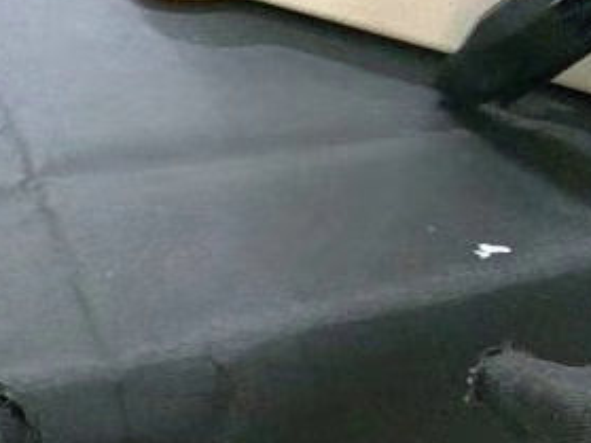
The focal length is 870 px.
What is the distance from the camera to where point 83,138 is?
0.287 m

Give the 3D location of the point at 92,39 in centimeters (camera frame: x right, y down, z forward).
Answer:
(-8.2, -7.2, 34.7)

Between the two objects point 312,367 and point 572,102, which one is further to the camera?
point 572,102

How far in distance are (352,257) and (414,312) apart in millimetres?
26

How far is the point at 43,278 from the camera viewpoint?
230mm

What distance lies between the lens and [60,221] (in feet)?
0.820

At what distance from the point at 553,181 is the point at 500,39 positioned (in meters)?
0.051

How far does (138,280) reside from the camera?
232 millimetres

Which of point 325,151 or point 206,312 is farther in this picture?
point 325,151

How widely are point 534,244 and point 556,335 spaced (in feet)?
0.091

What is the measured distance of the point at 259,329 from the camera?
8.60 inches

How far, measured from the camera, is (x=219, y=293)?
0.753 feet

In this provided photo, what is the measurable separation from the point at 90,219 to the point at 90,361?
5.9 cm

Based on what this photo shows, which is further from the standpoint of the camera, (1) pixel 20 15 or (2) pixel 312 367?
(1) pixel 20 15

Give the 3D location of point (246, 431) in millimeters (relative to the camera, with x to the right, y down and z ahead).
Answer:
(-13, 55, 222)

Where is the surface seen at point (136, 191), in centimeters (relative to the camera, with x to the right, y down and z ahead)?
(-4.9, -0.9, 26.5)

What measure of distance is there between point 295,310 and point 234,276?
0.070 ft

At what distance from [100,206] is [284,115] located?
8.2cm

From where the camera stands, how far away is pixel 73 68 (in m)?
0.326

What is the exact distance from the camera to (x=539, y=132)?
0.315m

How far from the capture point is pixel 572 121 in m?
0.323
